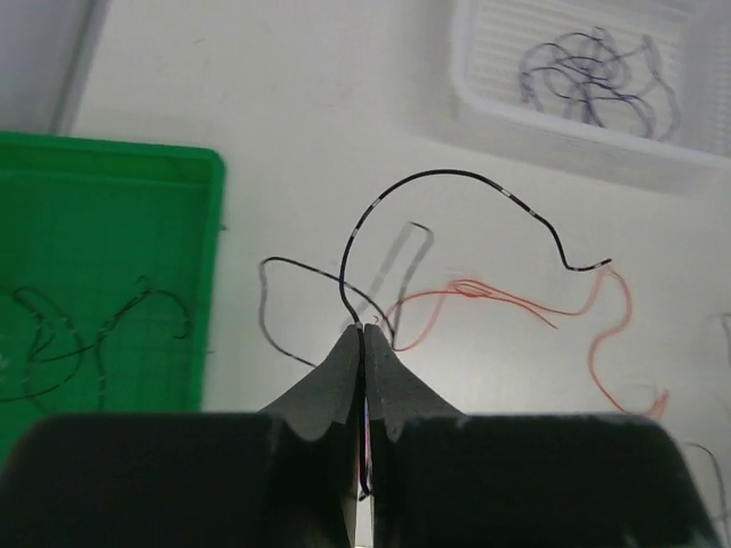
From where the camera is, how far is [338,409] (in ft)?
0.259

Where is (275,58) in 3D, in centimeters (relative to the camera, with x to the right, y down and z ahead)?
(-10.4, -25.1, 50.2)

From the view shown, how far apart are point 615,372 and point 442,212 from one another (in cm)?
25.9

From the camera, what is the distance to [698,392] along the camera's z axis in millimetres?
497

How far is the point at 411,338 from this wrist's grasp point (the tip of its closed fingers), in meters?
0.326

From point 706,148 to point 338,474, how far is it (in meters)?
0.622

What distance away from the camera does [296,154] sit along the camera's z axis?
0.487 meters

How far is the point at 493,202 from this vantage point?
503 mm

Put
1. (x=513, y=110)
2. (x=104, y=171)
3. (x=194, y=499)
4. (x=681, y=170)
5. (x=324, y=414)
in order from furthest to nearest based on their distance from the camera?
(x=681, y=170) > (x=104, y=171) > (x=513, y=110) > (x=324, y=414) > (x=194, y=499)

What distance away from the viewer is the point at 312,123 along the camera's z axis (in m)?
0.494

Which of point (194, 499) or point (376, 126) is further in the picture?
point (376, 126)

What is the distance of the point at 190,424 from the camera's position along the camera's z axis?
0.108 feet

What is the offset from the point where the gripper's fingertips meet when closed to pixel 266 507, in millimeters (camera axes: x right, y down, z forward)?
(-6, -1, -117)

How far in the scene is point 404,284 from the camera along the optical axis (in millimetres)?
477

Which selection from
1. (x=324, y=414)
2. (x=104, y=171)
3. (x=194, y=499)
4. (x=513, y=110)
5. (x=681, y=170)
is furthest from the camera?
(x=681, y=170)

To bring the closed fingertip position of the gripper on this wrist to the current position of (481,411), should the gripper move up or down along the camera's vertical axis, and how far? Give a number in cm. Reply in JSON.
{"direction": "down", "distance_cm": 11.9}

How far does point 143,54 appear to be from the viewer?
48.6 centimetres

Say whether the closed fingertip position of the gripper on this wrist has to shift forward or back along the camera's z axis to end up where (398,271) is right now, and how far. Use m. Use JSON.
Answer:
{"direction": "forward", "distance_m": 0.329}

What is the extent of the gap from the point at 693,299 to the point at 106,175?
0.657 metres

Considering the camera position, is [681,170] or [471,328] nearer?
[471,328]

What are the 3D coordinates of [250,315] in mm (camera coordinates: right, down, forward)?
(-119, 35, 455)

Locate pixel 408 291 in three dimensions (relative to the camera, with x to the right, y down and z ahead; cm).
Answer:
(4.2, 1.1, 47.7)

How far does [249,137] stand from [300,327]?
0.698ft

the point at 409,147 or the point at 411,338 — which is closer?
the point at 411,338

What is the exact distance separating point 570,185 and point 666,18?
0.256 m

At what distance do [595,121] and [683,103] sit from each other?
0.118m

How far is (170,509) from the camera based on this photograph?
0.029m
